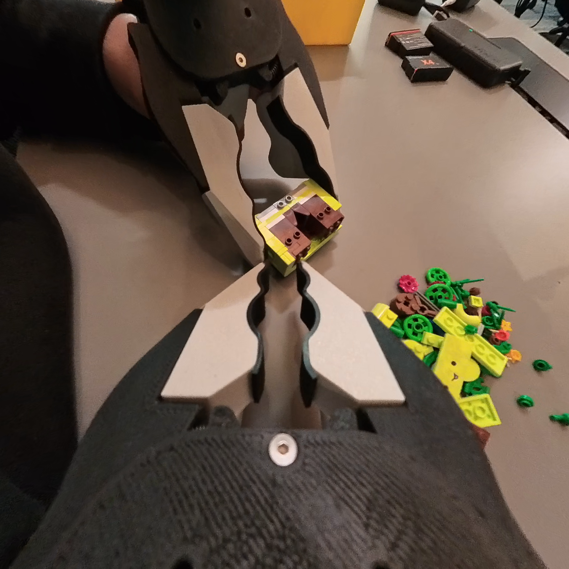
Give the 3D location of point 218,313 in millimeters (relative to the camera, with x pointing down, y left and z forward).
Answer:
(11, 25, 92)

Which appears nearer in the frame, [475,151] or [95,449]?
[95,449]

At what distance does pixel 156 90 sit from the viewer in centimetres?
11.3

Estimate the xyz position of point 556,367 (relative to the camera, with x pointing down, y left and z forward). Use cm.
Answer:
(5.9, -19.5, 17.1)

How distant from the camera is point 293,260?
0.505ft

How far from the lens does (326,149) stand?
167mm

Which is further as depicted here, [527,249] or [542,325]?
[527,249]

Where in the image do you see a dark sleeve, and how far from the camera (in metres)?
(46, 61), 0.167 metres

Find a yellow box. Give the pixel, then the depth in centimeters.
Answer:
(323,20), 30.1 centimeters

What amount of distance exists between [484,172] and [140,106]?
32.2cm

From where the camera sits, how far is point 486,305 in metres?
0.183

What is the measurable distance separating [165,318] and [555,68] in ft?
2.121

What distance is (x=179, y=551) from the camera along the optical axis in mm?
38

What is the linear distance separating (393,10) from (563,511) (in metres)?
0.646

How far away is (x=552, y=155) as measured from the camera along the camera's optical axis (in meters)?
0.274

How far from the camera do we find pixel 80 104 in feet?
0.615

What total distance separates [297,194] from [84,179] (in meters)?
0.181

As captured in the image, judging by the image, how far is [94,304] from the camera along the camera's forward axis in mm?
159

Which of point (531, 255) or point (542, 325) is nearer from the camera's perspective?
point (542, 325)
